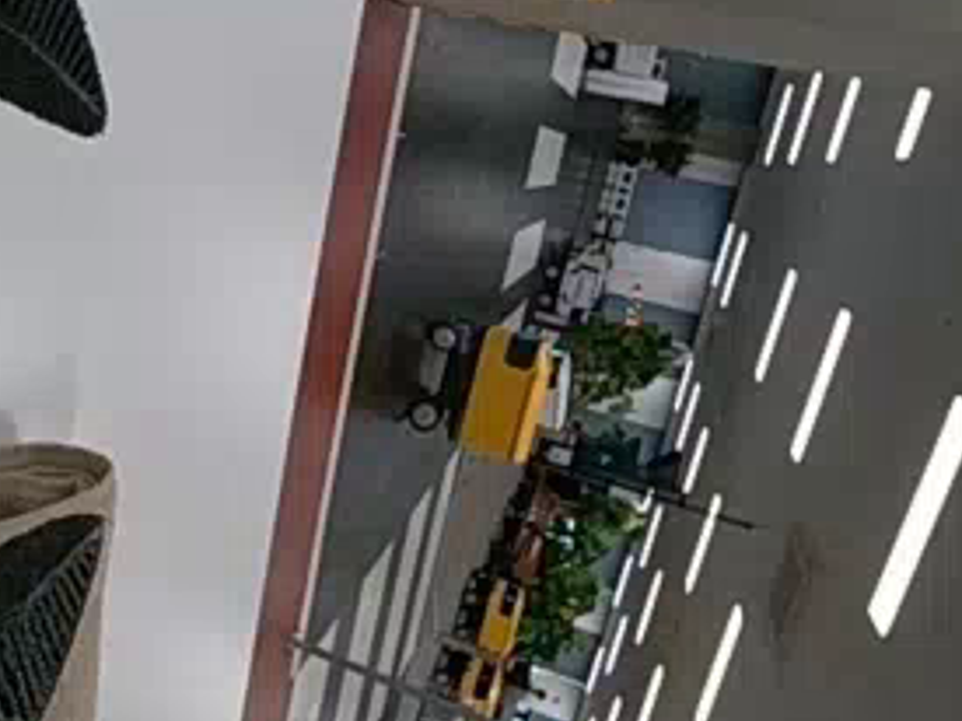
Width-wise, the yellow vehicle near 515,365 comes in at 0.46 m.
From one end to the other, the yellow vehicle near 515,365 is roughly 0.71 m.
The yellow vehicle near 515,365 has a depth from the camera of 4.34 m.
